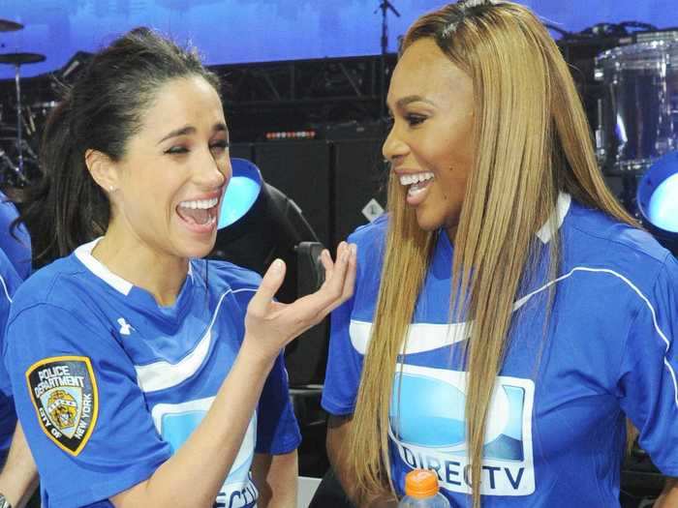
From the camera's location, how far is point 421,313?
1.40 meters

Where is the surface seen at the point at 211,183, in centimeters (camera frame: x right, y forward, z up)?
(-20, 133, 11)

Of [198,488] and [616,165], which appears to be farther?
[616,165]

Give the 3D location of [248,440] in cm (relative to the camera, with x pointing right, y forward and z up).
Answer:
(-15, 137, -31)

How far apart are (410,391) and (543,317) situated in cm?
25

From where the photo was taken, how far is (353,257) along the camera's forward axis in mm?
1197

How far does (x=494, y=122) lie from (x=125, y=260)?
0.63 m

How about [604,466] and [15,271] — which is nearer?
[604,466]

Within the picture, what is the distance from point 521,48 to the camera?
126cm

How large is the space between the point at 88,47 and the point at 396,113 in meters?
5.77

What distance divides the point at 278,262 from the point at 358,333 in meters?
0.39

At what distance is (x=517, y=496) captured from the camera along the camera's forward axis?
129cm

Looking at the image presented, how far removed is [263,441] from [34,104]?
223 inches

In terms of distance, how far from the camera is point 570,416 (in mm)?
1259

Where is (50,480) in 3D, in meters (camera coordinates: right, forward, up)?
(-0.41, 1.19, -0.32)

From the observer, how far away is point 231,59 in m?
6.04

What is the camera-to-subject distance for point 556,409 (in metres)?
1.26

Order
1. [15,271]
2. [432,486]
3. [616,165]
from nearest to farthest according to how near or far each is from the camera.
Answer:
[432,486]
[15,271]
[616,165]

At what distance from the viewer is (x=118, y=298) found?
1.32 metres

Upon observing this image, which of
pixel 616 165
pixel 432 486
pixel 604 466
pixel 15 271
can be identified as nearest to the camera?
pixel 432 486

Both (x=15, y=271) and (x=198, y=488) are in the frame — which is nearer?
(x=198, y=488)

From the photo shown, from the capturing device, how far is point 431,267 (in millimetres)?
1433

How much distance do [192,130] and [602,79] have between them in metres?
3.63
